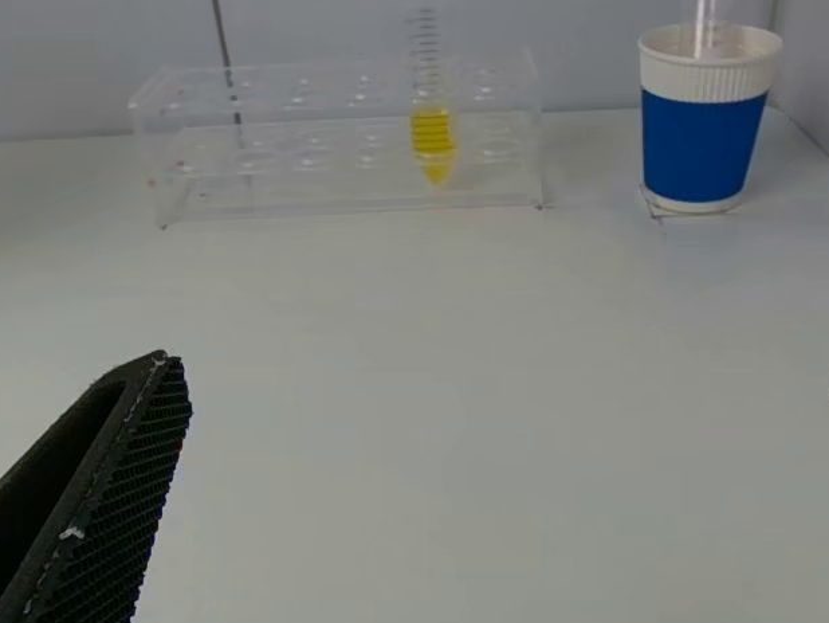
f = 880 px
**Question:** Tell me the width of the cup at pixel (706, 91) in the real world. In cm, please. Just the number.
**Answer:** 6.3

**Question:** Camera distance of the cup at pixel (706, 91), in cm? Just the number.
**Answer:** 46.0

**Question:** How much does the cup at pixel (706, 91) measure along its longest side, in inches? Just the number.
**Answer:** 3.9

